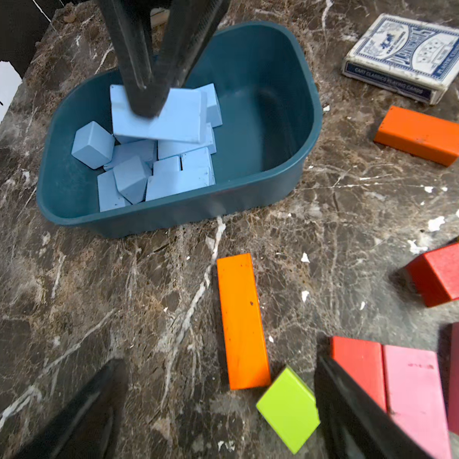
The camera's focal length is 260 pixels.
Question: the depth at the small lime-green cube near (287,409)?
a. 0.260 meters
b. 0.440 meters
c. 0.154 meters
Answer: c.

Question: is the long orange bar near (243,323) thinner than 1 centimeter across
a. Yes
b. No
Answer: b.

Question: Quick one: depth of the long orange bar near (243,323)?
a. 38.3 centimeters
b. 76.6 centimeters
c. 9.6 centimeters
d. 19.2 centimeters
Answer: d.

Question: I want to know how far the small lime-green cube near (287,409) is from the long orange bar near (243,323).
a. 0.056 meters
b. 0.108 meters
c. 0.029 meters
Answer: a.

